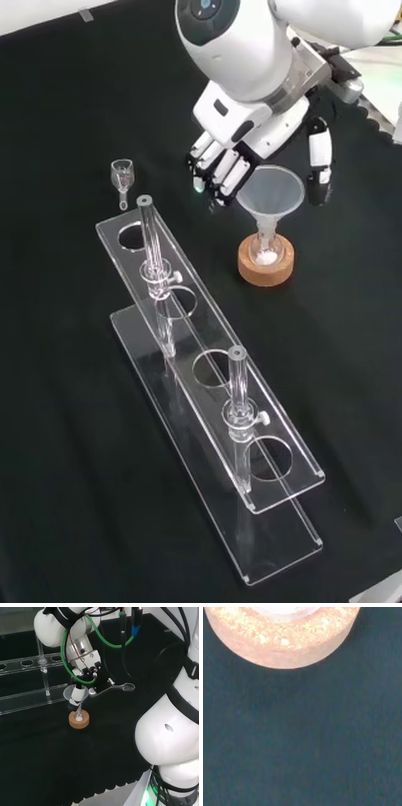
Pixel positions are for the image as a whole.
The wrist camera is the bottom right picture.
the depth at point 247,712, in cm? 24.2 centimeters
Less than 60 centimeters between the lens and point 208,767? Yep
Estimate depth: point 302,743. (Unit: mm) 240 millimeters
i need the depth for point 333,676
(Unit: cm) 25.0 centimeters
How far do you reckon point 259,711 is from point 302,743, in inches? 1.0 inches
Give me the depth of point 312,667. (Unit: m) 0.250 meters
